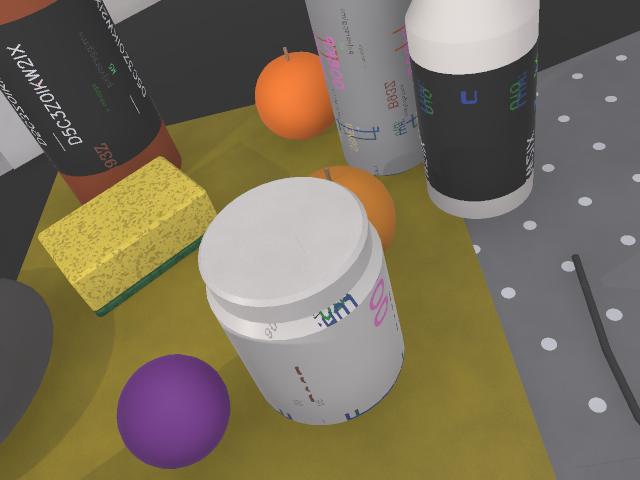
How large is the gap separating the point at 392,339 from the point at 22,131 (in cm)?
192.1

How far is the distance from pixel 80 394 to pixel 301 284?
19.0cm

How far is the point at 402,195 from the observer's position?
1.301 feet

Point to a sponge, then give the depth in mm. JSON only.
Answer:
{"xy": [130, 234], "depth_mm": 374}

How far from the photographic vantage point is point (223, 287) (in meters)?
0.236

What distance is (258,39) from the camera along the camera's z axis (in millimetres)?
2168

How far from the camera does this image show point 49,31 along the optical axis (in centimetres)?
35.6

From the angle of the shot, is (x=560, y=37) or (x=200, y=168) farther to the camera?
(x=560, y=37)

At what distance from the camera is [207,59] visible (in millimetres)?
2151

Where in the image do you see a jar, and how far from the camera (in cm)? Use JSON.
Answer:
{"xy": [305, 298], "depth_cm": 22.6}

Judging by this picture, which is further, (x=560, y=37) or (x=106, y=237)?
(x=560, y=37)

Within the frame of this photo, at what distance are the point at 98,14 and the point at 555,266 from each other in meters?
0.321

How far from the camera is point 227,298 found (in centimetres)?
23.4

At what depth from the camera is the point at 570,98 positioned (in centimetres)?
42.8

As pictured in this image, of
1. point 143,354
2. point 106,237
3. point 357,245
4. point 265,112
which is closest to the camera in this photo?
point 357,245

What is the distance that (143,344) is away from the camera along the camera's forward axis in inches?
14.14

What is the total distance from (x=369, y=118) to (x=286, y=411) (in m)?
0.187

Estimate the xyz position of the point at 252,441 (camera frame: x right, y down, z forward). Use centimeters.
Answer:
(-3.4, 10.2, 29.9)

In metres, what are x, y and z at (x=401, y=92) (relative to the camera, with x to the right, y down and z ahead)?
(0.050, -0.090, 0.362)
